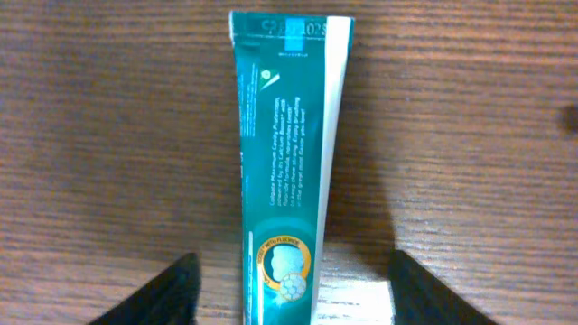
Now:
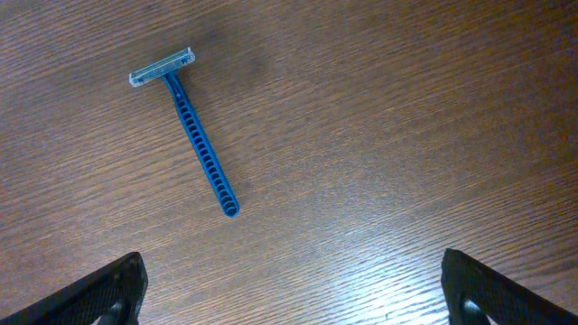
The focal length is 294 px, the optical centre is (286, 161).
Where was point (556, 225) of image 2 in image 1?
out of view
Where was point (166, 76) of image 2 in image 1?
out of view
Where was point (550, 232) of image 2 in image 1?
out of view
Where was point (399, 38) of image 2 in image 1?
out of view
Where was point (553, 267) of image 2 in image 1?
out of view
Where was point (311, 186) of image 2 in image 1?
out of view
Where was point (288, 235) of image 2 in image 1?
out of view
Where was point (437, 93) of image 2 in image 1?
out of view
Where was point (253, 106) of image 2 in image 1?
out of view
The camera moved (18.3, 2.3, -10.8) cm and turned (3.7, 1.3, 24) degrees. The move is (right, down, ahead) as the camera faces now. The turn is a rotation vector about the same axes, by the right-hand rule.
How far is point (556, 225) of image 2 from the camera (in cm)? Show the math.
In image 1: out of view, so can't triangulate
Depth by eye ≈ 21.9 cm
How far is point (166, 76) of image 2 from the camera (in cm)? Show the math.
In image 1: out of view, so can't triangulate
Depth by eye ≈ 19.7 cm
